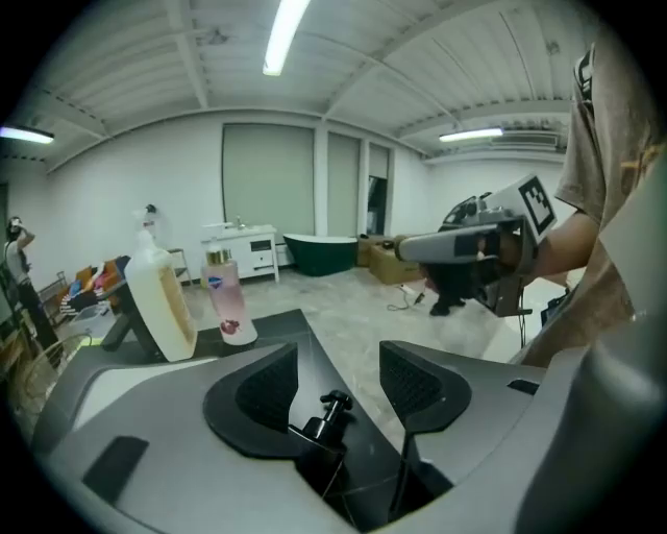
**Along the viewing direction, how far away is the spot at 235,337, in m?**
0.28 meters.

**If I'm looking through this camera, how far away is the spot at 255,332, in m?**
Around 0.33 meters.

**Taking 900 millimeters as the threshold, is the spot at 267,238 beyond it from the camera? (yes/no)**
Yes.

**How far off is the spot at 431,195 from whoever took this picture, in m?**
Somewhere near 3.94 meters.

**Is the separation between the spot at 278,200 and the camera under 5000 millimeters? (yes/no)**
Yes.

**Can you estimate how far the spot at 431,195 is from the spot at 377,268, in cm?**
The distance is about 326 centimeters.

